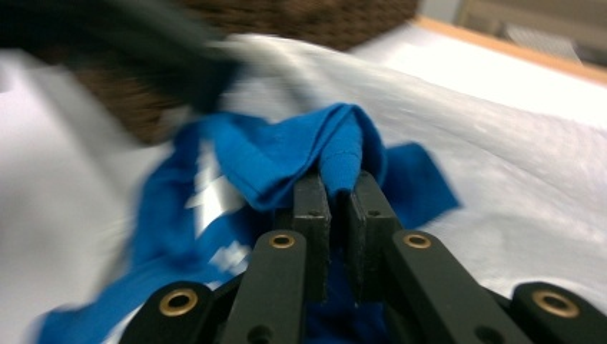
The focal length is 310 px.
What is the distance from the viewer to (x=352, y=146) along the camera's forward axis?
0.100 metres

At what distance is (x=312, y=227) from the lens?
79 millimetres

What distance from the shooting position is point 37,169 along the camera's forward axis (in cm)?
21.1

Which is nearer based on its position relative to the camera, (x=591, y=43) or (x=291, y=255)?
(x=291, y=255)

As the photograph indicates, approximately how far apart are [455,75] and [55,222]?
0.344 meters

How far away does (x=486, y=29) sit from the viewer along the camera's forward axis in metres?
1.382

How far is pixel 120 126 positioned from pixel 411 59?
28.3cm

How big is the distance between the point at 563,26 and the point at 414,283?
155.3 cm

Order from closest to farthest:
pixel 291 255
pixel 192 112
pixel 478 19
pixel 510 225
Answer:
pixel 291 255 → pixel 192 112 → pixel 510 225 → pixel 478 19

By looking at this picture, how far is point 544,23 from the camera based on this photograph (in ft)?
3.930

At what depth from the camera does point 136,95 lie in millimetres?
203

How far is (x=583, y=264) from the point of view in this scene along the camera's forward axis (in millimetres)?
157

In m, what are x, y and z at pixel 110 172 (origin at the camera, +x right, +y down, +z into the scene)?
(-0.130, 0.001, 0.209)

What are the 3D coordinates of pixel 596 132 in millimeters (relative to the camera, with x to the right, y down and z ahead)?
(227, -30, 239)

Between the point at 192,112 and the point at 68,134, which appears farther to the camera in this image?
the point at 68,134

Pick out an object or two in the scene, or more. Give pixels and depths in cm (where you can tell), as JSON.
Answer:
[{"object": "blue cloth", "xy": [315, 146], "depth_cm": 10.3}, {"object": "basket", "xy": [315, 22], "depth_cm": 28.2}, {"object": "mesh bag", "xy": [465, 122]}]

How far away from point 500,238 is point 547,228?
30 mm

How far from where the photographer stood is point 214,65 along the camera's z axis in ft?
0.320
